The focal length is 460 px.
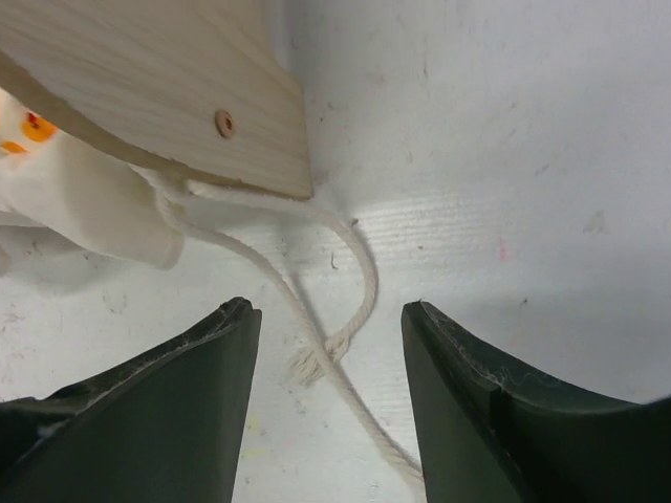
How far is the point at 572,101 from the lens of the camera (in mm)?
238

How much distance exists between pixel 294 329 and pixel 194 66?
168mm

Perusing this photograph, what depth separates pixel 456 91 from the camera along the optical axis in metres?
0.258

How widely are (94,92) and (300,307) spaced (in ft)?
0.598

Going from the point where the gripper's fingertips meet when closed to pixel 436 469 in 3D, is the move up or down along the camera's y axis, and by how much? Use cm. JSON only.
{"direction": "down", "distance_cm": 3.2}

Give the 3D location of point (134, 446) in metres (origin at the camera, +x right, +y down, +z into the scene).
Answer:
(-0.028, 0.027, 0.062)

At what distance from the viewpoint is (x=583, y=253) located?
23.6 centimetres

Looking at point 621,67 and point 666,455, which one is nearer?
point 666,455

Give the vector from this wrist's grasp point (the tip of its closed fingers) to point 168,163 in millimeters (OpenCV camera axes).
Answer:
(-58, -50, 15)

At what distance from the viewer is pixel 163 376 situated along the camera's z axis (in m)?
0.081

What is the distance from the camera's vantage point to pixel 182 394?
0.081 meters

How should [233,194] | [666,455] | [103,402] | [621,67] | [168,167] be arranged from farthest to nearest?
[621,67] → [233,194] → [168,167] → [103,402] → [666,455]

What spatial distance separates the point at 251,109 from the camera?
0.722 feet

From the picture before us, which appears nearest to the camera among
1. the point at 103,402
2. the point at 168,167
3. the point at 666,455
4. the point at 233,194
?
the point at 666,455

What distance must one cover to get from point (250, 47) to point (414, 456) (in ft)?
0.793

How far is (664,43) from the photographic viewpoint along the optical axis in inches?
8.83

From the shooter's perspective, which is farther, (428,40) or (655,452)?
(428,40)

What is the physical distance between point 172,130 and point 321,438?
0.207m

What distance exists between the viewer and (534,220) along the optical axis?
244mm

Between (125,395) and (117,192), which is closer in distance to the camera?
(125,395)

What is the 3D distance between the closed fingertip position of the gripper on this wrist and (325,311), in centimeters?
13.6

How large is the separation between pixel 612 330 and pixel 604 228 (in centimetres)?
5.2

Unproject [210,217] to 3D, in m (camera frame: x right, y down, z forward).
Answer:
(-0.085, -0.023, 0.311)

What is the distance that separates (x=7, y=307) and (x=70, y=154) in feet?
0.951

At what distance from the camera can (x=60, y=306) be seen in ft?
1.168

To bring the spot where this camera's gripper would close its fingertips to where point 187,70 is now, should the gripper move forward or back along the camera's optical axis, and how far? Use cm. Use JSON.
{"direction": "forward", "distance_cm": 2.6}

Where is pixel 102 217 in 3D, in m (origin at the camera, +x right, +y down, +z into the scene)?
(-0.091, -0.013, 0.177)
